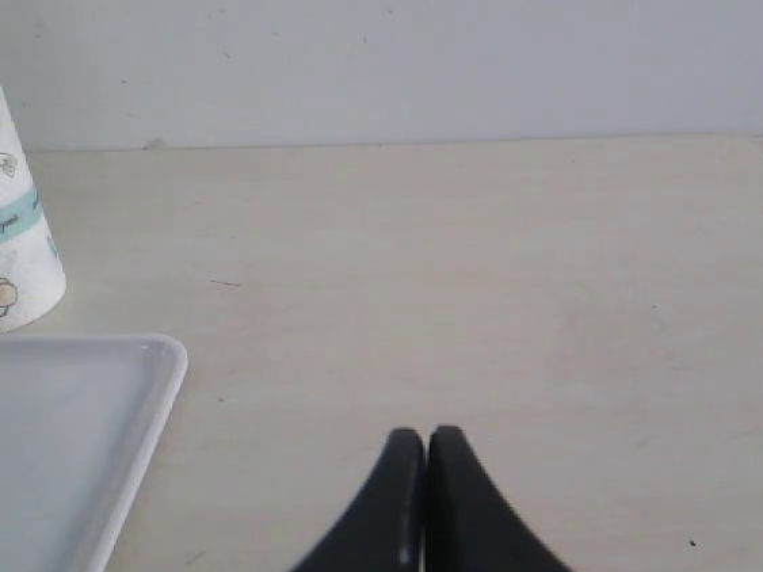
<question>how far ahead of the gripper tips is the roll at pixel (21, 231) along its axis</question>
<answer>Still 29.3 centimeters.</answer>
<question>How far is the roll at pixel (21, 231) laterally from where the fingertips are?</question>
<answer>Close to 24.1 centimeters to the left.</answer>
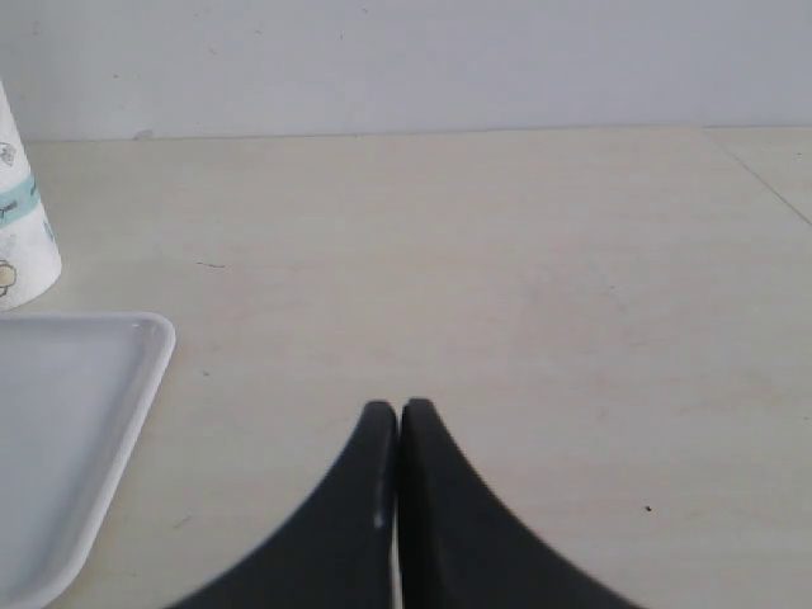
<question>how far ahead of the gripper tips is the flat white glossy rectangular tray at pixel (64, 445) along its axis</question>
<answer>Still 17.1 centimeters.</answer>
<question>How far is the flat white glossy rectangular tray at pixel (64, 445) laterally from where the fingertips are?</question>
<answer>Close to 17.0 centimeters to the left.</answer>
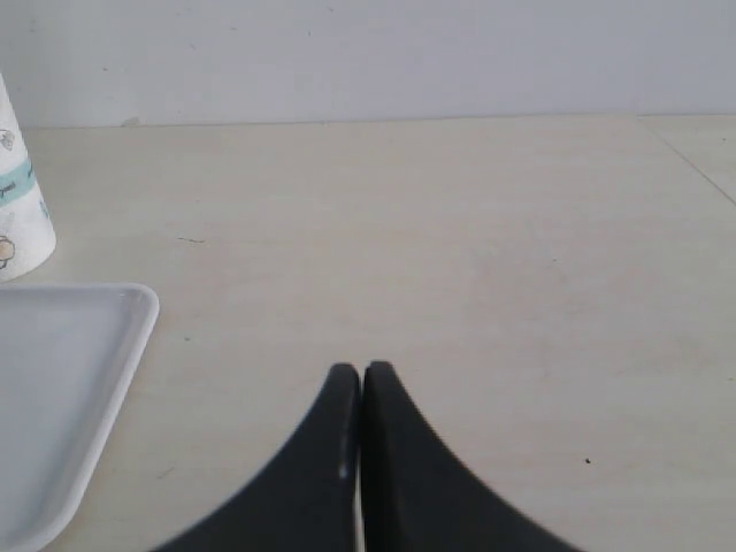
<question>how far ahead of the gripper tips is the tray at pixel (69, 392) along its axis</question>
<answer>Still 17.9 centimeters.</answer>
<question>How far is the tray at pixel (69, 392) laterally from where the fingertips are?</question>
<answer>Close to 16.7 centimeters to the left.</answer>
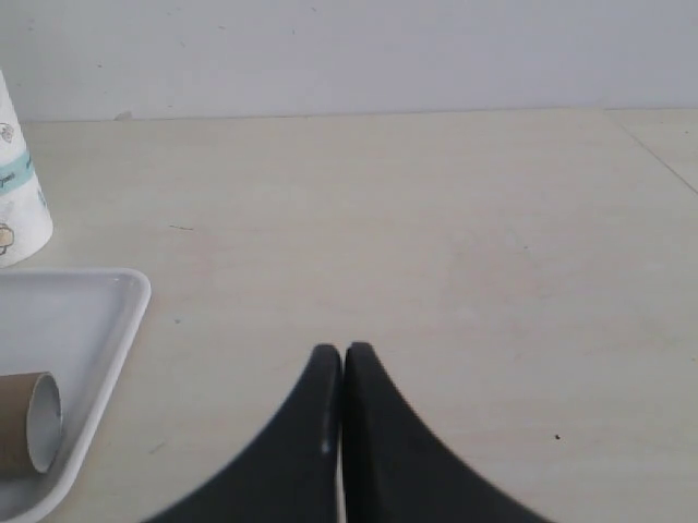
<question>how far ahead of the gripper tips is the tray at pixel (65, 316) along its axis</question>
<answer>Still 22.5 centimeters.</answer>
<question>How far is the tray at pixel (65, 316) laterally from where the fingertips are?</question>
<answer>Close to 18.7 centimeters to the left.</answer>
